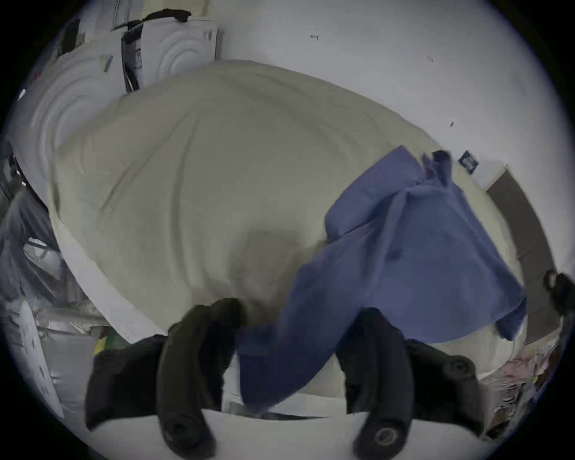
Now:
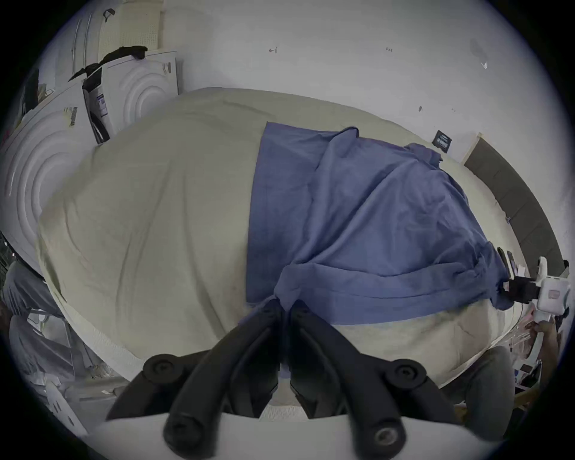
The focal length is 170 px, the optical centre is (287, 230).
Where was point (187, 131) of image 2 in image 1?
[213, 89]
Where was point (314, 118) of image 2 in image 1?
[342, 103]
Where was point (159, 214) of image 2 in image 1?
[164, 147]
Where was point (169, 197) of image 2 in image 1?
[179, 134]
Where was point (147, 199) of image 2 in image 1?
[159, 134]
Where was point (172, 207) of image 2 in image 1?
[179, 143]
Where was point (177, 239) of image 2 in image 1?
[173, 167]
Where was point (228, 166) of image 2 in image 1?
[243, 119]
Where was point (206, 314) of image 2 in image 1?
[174, 238]
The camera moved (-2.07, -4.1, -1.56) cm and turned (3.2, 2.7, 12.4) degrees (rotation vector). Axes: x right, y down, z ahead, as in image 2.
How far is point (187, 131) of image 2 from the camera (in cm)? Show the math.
In image 1: (213, 89)
Lens distortion: too large to triangulate
Depth by eye ≈ 31.0 cm
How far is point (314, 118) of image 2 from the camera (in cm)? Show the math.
In image 1: (342, 103)
Lens distortion: too large to triangulate
Depth by eye ≈ 43.7 cm
